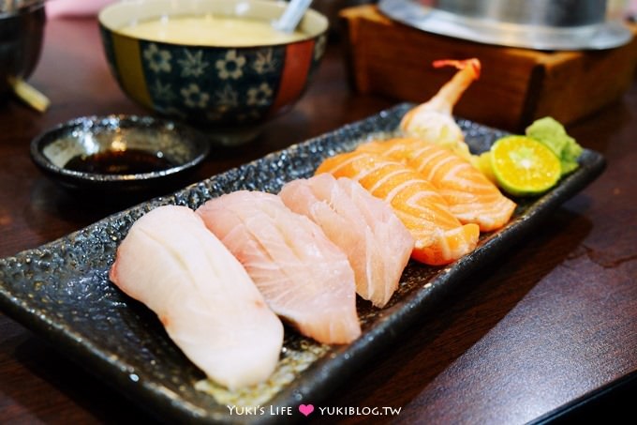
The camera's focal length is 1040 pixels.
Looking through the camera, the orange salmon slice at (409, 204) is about 0.47 m away.
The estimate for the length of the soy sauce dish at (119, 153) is 0.09 m.
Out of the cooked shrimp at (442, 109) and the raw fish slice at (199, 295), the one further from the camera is the cooked shrimp.
